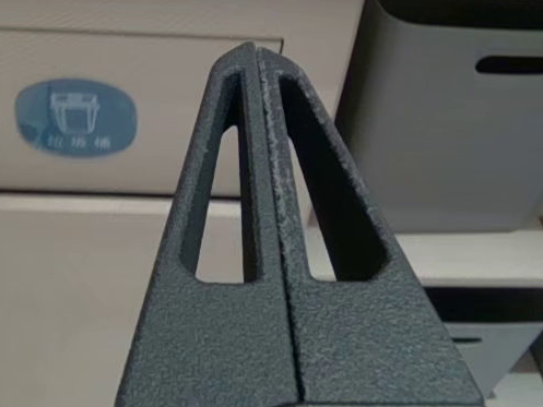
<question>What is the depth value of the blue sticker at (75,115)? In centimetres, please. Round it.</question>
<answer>60 centimetres</answer>
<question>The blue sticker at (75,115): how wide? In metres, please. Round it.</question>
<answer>0.10 metres</answer>
